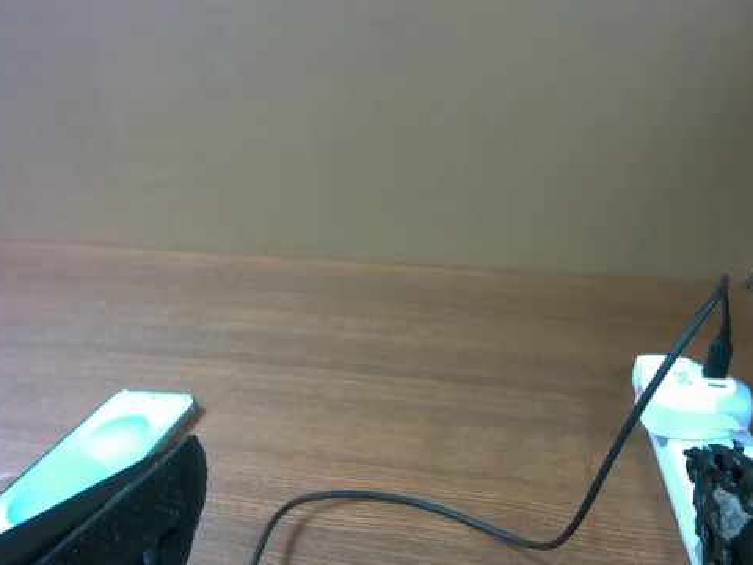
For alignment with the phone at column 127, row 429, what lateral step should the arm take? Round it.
0.23 m left

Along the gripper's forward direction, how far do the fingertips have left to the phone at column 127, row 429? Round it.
approximately 0.20 m

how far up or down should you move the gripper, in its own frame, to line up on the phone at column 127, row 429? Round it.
0.17 m down

